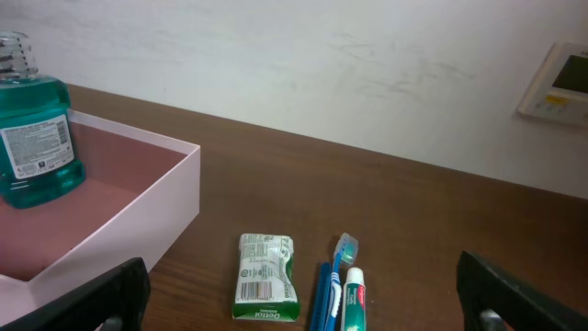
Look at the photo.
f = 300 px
Operator: Is the gripper's left side, from the camera's view, the side facing the toothbrush located at x=347, y=245?
Robot: No.
Operator: To push the green soap packet located at x=266, y=302 toward the bottle located at x=41, y=168, which side of the green soap packet located at x=266, y=302 does my hand go on, left or right, from the camera's view?
Robot: Right.
Operator: Passing an item from the spot of the toothbrush located at x=347, y=245 to the spot of the bottle located at x=41, y=168, which image direction does it move: right or left?
Robot: Left.
Operator: If this photo were turned upside down, which would then appear lower in it: the green soap packet located at x=266, y=302 or the bottle located at x=41, y=168?
Robot: The bottle.
Operator: If this image were a map with north pointing down, which of the bottle located at x=41, y=168 or the toothbrush located at x=347, y=245 would lie further north?
Robot: The toothbrush.
